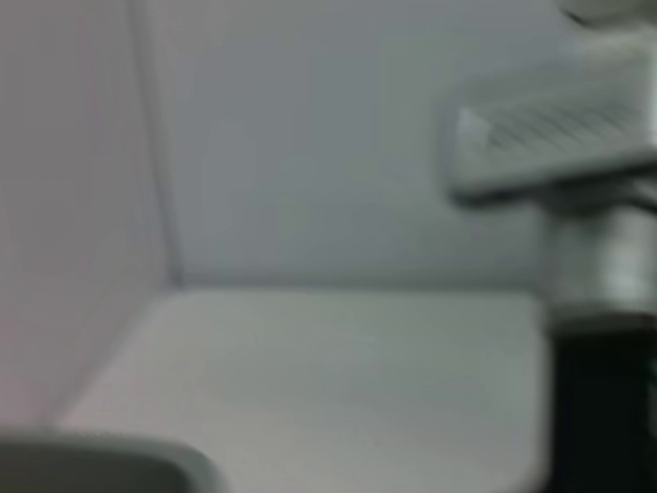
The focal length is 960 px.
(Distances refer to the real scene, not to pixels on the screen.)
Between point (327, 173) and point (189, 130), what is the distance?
0.425ft

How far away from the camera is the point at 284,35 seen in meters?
0.814

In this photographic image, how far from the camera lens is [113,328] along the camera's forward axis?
0.827 m

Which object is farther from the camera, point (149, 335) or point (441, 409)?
point (149, 335)

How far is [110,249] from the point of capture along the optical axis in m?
0.816

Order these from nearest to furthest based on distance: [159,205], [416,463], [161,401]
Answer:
[416,463]
[161,401]
[159,205]

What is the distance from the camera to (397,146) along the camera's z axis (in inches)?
32.73

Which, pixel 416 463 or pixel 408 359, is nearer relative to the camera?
pixel 416 463

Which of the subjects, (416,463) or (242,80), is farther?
(242,80)

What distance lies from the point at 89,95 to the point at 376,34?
23.6 centimetres

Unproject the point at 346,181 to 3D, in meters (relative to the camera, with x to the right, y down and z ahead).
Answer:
(0.016, -0.058, 0.856)

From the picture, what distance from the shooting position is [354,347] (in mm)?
831

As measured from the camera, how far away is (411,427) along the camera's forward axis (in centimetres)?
71.4

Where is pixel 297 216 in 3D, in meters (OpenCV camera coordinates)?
(-0.028, -0.028, 0.881)

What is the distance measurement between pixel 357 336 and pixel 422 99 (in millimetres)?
215

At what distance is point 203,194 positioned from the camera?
2.929 ft

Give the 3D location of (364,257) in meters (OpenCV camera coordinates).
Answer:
(0.033, 0.010, 0.883)

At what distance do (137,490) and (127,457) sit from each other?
0.014 metres

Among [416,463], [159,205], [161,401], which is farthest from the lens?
[159,205]

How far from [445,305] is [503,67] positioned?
229mm

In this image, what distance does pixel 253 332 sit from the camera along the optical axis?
2.868ft

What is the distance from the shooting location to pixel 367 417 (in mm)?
731

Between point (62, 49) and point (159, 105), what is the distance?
142mm
